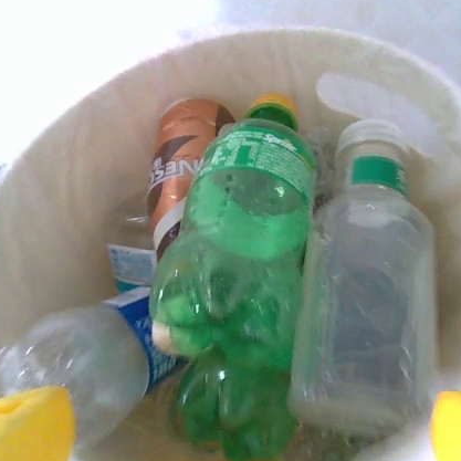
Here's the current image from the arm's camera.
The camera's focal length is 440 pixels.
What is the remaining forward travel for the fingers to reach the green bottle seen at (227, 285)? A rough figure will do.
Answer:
8 cm.
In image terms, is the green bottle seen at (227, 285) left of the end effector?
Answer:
Yes.
